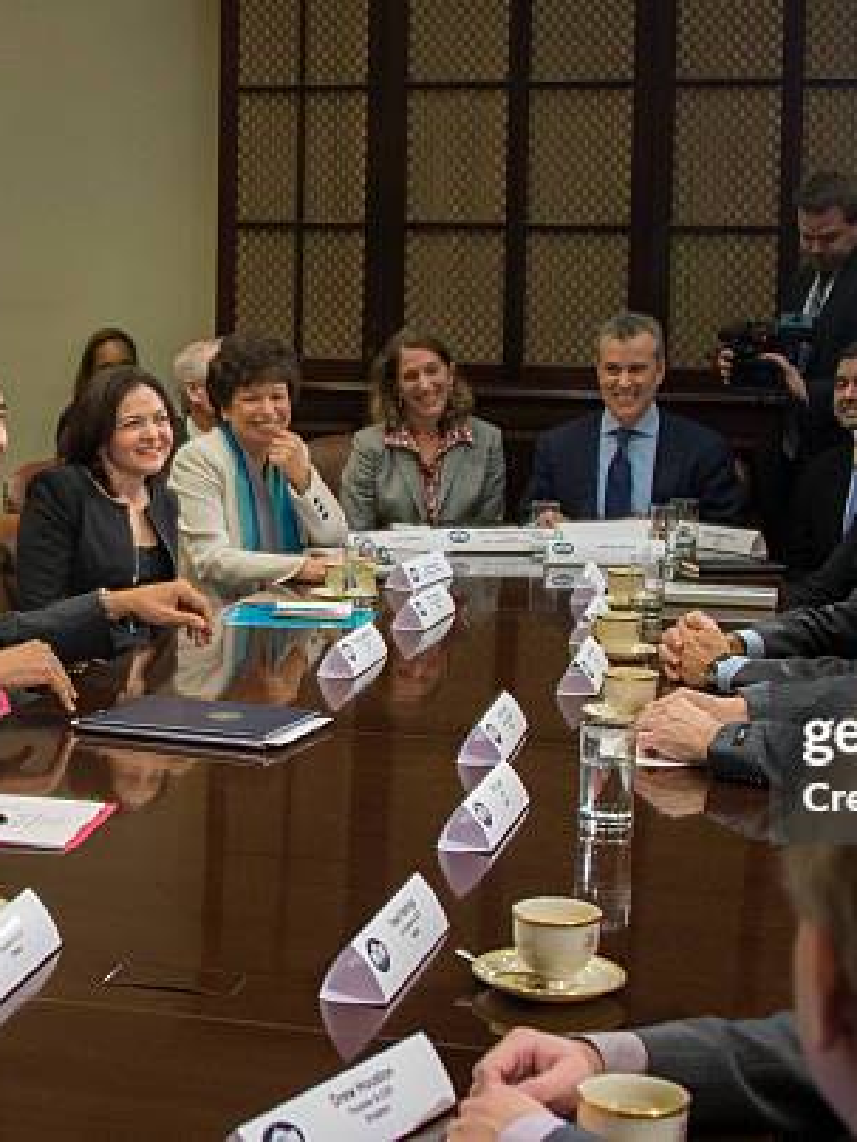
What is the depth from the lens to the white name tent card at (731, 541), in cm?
473.4
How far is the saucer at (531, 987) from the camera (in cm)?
164.6
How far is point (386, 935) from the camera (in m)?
1.627
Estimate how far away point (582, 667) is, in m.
3.047
